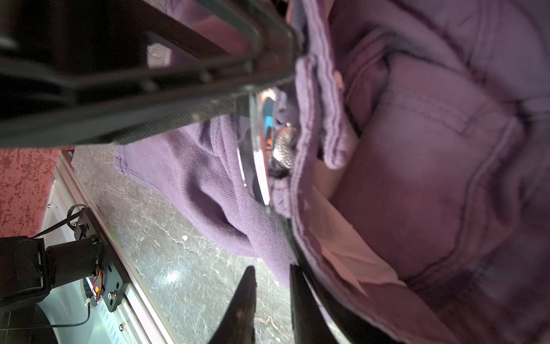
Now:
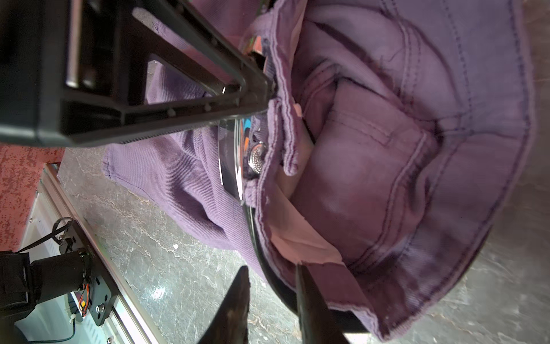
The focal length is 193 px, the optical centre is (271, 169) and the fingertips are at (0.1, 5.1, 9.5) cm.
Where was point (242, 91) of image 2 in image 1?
[255, 50]
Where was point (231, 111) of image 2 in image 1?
[241, 81]
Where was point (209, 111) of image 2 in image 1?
[209, 82]
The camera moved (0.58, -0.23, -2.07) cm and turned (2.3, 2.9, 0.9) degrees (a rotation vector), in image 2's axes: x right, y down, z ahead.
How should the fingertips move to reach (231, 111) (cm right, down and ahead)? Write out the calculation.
In image 1: (241, 81)
Lens distortion: small
Corrected for the turn = (241, 81) rotated by (-2.3, -2.9, -0.9) degrees = (230, 90)
Shift in y = 90 − 111 = -21 px
Pixels from centre = 90 − 169 = -79 px
Depth = (focal length × move down − pixels from centre × move ahead) / shift = (193 × (-0.23) − (-79) × (-2.07)) / (-21) = (-44.39 − 163.53) / (-21) = -207.92 / (-21) = 9.9 cm
Right of the camera ≈ -2.1 cm
Down from the camera ≈ -2.8 cm
Offset = (right, down, depth) − fingertips = (-2.1, -2.8, 9.9) − (0.1, 5.1, 9.5) = (-2.2, -7.9, 0.4) cm
Between the fingers? no
